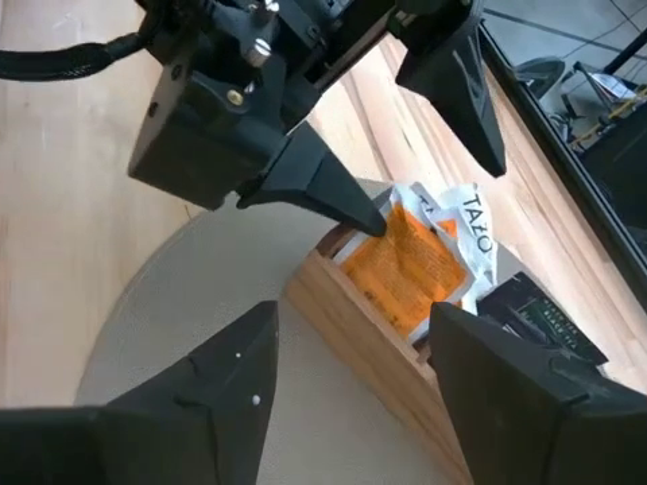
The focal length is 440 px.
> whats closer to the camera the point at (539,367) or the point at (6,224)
the point at (539,367)
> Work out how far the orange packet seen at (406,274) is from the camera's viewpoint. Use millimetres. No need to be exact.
237 millimetres
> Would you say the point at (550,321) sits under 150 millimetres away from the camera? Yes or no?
no
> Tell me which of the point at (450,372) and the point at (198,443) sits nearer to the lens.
the point at (198,443)
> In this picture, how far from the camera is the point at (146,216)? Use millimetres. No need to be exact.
265 millimetres
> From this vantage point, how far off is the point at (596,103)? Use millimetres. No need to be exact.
2750 millimetres
